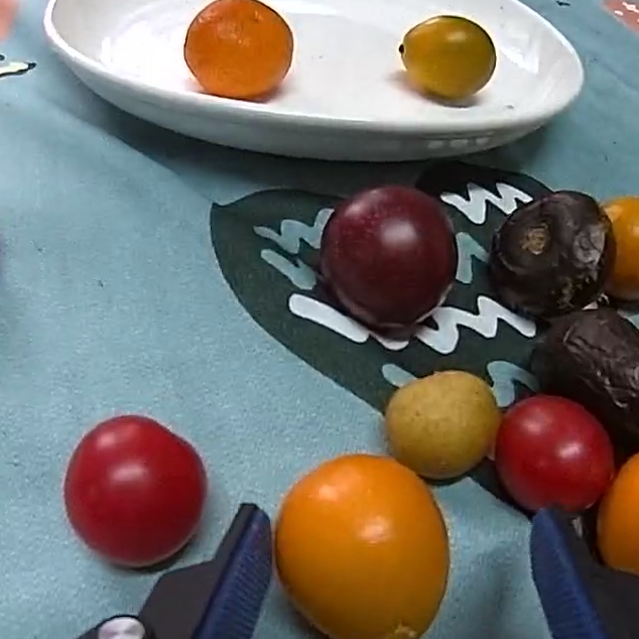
### Pulled directly away from the camera, would the small yellow fruit at pixel column 441, row 422 lead the way ahead of the mandarin at pixel column 238, row 45?
no

### To find the red tomato at pixel column 552, row 453 in the image after spotting the mandarin at pixel column 238, row 45, should I look right or left?
right

### Turn the image a quarter turn anticlockwise: which of the red tomato at pixel column 552, row 453 or the yellow-green fruit at pixel column 449, row 55 is then nearer the left-hand edge?
the yellow-green fruit

### If a tape measure were stretched from the red tomato at pixel column 552, row 453 to the mandarin at pixel column 238, row 45, which way would it unroll in the image, left or right?
left

### Which side of the frame, left or right, holds the small yellow fruit at pixel column 441, row 422?
right

